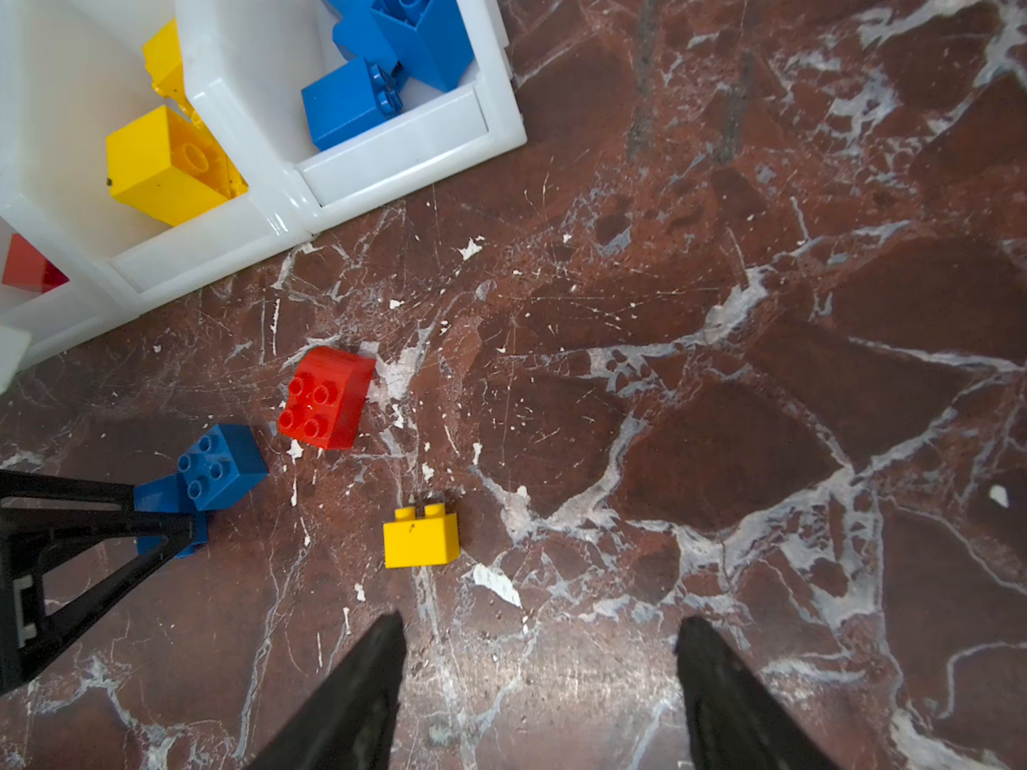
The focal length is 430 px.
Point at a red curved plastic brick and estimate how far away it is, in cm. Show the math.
Pixel: (325, 396)
Edge pixels: (312, 445), (339, 350)
Span in pixels = sqrt((339 - 312)**2 + (445 - 350)**2) = 99 px
Actual span ~ 4.7 cm
Depth = focal length * actual span / span in pixels = 430 * 4.7 / 99 = 20.4 cm
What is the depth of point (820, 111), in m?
0.195
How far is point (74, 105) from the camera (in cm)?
23.9
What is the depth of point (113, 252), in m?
0.236
